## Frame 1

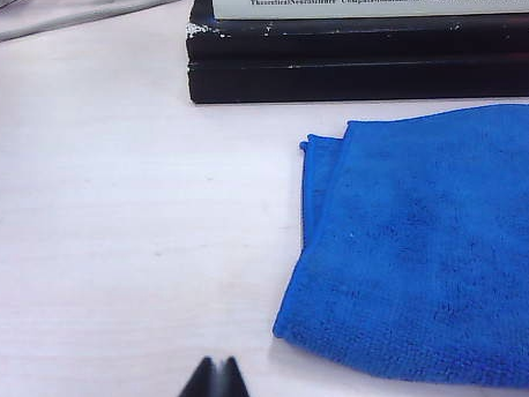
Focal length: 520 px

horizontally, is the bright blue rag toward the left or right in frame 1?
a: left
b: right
b
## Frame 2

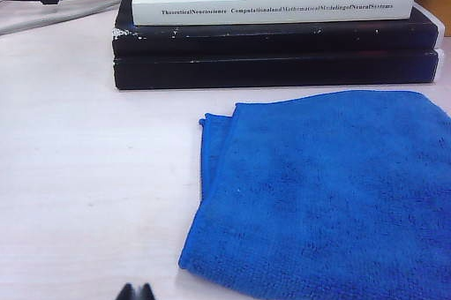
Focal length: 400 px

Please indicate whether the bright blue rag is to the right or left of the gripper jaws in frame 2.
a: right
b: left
a
